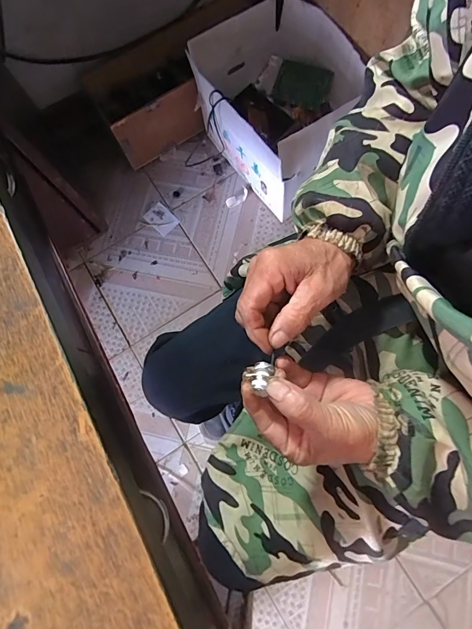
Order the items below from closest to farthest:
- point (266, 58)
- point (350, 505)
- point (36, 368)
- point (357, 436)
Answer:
point (36, 368), point (357, 436), point (350, 505), point (266, 58)

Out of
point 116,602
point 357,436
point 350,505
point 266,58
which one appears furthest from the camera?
point 266,58

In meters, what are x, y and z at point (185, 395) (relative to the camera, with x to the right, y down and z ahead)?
(-0.072, 0.113, 0.529)

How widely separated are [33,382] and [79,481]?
0.065 metres

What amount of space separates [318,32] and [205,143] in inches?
19.60

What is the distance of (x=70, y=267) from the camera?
1157 mm

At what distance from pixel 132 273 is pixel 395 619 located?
1.115 meters

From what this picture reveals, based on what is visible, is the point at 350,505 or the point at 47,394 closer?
the point at 47,394

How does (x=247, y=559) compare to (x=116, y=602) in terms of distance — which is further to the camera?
(x=247, y=559)

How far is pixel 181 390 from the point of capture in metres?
0.529

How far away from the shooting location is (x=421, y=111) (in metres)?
0.340

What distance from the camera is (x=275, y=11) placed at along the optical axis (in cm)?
97.8

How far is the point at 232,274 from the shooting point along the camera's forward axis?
58.3 cm

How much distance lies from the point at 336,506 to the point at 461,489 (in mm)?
203

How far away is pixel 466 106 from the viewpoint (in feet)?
0.760

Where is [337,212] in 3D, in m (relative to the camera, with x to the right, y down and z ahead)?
(0.089, -0.090, 0.319)

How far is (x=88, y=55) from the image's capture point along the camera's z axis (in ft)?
3.514

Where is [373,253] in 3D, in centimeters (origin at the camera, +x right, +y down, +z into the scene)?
(12.9, -5.8, 34.1)

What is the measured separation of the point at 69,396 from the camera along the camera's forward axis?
22.6cm

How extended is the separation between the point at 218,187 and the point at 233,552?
1014 millimetres

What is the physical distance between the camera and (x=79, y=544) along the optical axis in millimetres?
209

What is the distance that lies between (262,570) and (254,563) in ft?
0.041

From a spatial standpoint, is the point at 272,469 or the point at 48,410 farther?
the point at 272,469
